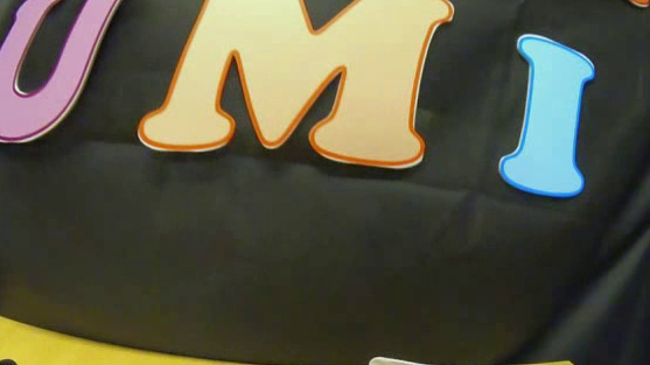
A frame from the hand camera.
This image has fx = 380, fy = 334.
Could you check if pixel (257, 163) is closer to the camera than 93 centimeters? Yes.
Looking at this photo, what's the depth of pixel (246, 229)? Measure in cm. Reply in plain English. The distance from the camera to pixel (246, 229) is 46.9 centimeters.
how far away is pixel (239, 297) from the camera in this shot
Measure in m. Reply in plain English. The camera sees pixel (239, 297) at a depth of 0.481 meters.
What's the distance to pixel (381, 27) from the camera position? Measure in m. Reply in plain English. The camera is separated from pixel (381, 27) by 0.445 meters.
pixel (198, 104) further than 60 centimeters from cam No.
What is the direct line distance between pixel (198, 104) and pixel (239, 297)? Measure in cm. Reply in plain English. The actual distance between pixel (198, 104) and pixel (239, 297) is close to 28.8 centimeters.
